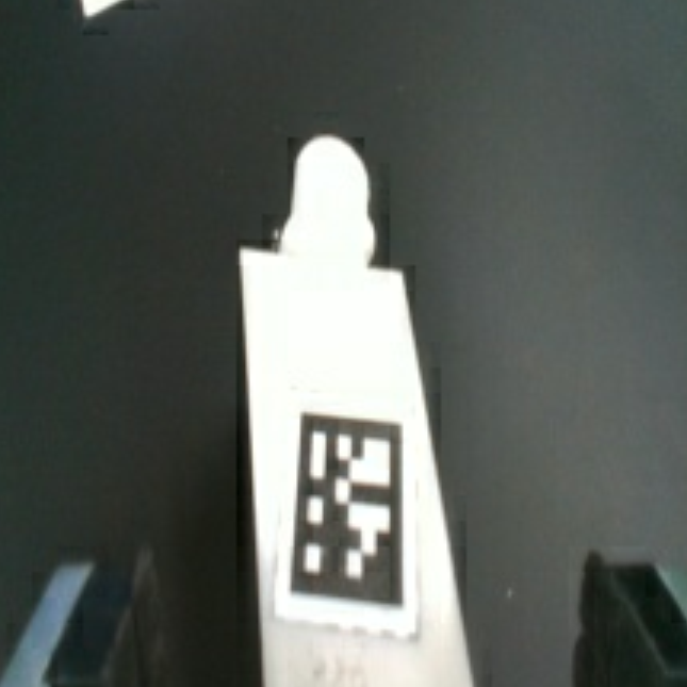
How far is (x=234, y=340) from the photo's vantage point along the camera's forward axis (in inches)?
5.63

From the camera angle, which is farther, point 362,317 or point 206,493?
point 206,493

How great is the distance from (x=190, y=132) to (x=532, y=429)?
4.62 inches

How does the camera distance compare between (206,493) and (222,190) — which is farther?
(222,190)

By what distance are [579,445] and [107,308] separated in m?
0.133

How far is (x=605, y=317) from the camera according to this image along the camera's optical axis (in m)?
0.148

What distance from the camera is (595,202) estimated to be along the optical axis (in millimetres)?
160

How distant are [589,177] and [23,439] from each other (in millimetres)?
172

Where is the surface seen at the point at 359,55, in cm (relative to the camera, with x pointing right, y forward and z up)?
(0.6, 17.8, 5.7)

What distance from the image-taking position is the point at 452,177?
6.40 inches

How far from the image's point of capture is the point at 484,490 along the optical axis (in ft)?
0.431

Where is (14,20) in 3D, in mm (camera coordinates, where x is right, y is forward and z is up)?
(-117, 179, 65)

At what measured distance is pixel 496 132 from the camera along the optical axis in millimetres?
169

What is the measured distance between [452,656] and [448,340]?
0.224ft

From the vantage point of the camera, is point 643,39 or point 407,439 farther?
point 643,39

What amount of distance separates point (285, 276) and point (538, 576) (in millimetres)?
75

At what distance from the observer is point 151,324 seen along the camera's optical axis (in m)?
0.144

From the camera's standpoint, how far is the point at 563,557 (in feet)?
0.415

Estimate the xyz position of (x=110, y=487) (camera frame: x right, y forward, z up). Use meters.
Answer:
(-0.059, 0.129, -0.021)

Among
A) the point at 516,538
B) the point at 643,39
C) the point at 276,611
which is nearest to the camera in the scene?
the point at 276,611

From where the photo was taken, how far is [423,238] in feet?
0.509

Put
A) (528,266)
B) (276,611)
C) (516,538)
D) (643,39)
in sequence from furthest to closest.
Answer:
1. (643,39)
2. (528,266)
3. (516,538)
4. (276,611)

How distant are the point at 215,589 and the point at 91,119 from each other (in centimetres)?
10.1
